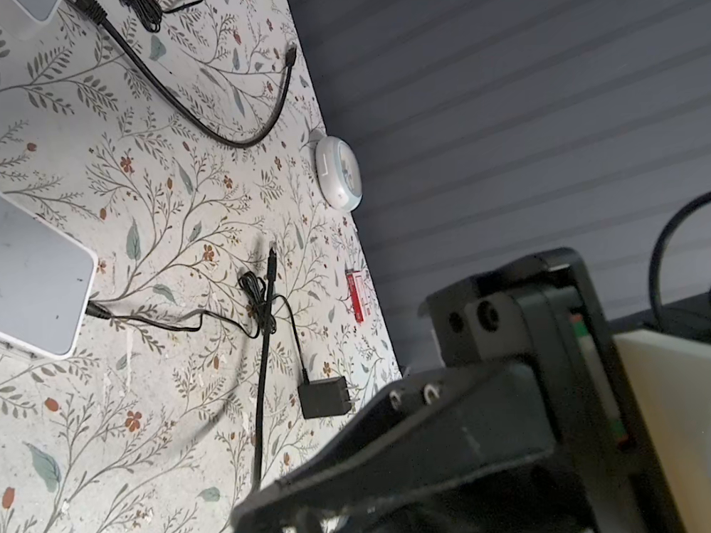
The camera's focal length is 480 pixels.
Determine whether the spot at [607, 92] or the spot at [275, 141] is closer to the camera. spot at [275, 141]
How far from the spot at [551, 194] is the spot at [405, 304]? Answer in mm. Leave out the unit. 275
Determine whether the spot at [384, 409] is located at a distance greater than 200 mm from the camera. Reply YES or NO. NO
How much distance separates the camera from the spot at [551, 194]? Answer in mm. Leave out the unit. 763
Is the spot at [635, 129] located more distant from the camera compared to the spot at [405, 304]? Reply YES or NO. NO
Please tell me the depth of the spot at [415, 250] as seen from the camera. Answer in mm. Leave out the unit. 839
